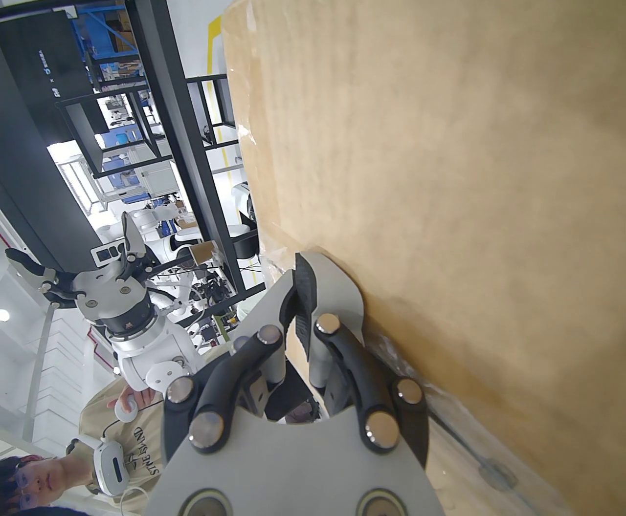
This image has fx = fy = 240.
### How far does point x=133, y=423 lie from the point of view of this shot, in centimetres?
Close to 70.8cm.

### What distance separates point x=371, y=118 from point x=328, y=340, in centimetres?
It comes to 7.0cm.

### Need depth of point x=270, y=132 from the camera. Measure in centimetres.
It's 11.3cm away.

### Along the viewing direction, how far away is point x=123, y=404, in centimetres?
The camera is 59.6cm from point x=123, y=404.

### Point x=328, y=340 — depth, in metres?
0.077m.

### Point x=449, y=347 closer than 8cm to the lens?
Yes

